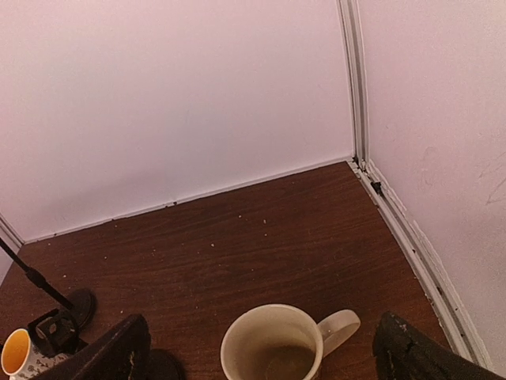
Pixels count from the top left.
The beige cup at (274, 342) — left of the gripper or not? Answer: No.
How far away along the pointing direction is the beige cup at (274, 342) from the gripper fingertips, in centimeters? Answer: 12.1 cm.
